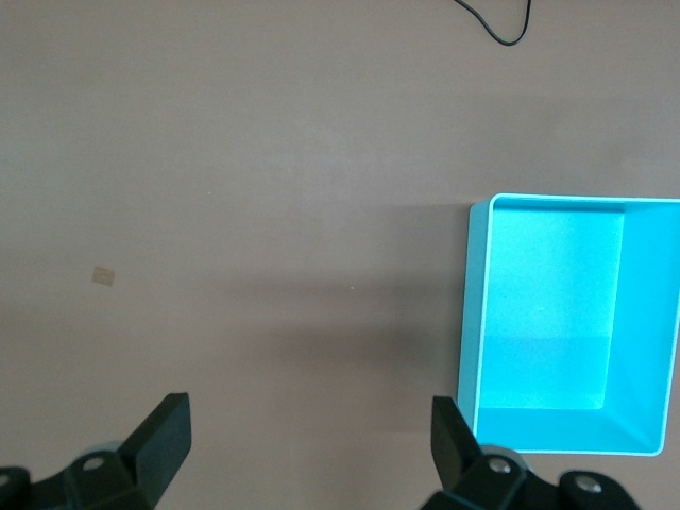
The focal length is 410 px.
In this image, the depth of the surface at (505, 395) is roughly 601 millimeters.
The segment joining the surface at (638, 328) and the surface at (425, 215) has a length of 323 millimeters.
Looking through the camera, the surface at (523, 77) is about 556 millimeters away.
Between the surface at (48, 155) and the surface at (505, 395), the distance is 732 millimeters.
The surface at (48, 155) appears at a camera distance of 561 millimeters.
The surface at (514, 374) has a depth from the camera of 599 millimeters.
The surface at (600, 181) is at a depth of 572 millimeters.
The surface at (638, 328) appears at a camera distance of 548 millimeters.
